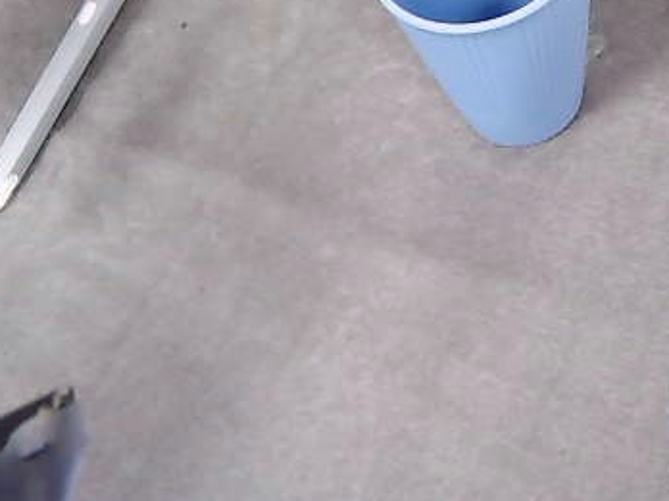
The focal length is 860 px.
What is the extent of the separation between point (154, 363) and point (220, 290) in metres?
0.046

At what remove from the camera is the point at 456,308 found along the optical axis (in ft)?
1.230

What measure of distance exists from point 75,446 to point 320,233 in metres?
0.303

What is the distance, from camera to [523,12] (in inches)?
11.49

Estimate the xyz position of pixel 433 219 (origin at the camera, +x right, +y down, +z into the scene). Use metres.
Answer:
(0.045, -0.014, 0.395)

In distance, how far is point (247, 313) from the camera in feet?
1.349

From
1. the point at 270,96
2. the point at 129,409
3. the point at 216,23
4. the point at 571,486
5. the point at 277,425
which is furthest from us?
the point at 216,23

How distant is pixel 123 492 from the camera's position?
398 millimetres

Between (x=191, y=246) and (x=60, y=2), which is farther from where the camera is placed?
(x=60, y=2)

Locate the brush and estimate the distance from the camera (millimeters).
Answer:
[106, 0], 505 millimeters

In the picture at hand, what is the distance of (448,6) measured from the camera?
15.03 inches

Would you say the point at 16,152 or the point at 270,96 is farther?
the point at 16,152

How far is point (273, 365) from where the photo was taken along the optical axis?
39.6 centimetres

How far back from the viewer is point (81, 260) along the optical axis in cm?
45.7

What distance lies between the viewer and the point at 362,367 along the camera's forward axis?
380 mm

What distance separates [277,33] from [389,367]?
0.658ft

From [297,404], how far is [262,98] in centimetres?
16.6

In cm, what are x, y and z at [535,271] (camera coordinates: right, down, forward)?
(8.7, 0.9, 36.9)
